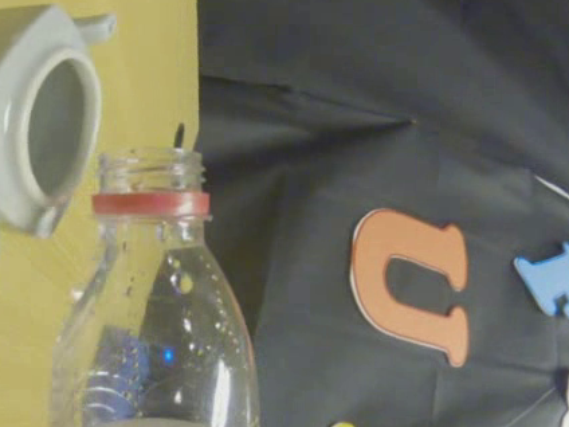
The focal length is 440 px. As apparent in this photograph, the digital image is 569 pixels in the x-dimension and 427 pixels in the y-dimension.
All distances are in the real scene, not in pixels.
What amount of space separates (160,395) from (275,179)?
2.427 feet

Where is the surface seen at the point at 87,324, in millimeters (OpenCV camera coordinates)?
(-47, 30, 92)

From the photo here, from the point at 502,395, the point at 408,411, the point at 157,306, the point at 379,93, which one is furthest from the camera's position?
the point at 379,93

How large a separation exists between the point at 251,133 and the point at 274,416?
0.643m

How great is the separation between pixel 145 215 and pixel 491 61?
39.26 inches

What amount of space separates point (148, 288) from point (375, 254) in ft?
2.373

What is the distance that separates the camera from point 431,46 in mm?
818

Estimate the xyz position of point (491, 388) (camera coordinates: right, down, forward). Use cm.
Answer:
(44.2, 35.7, 72.7)

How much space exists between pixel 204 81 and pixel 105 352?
38.10 inches

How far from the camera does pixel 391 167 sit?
940 mm

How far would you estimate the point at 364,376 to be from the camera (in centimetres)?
64.9

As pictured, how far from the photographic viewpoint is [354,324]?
694 millimetres

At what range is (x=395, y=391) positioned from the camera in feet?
2.141

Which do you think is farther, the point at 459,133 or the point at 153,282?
the point at 459,133

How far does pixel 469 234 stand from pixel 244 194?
20.50 inches

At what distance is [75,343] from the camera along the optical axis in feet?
0.300

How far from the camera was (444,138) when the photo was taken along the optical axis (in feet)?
3.562

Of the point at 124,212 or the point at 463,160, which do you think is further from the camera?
the point at 463,160

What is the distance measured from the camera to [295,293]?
27.14 inches

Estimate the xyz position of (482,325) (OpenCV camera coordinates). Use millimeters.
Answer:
(425, 233, 801)

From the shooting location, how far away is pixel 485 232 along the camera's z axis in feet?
3.105

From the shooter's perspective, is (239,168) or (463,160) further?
(463,160)

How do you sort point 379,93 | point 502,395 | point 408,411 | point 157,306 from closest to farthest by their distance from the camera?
1. point 157,306
2. point 408,411
3. point 502,395
4. point 379,93
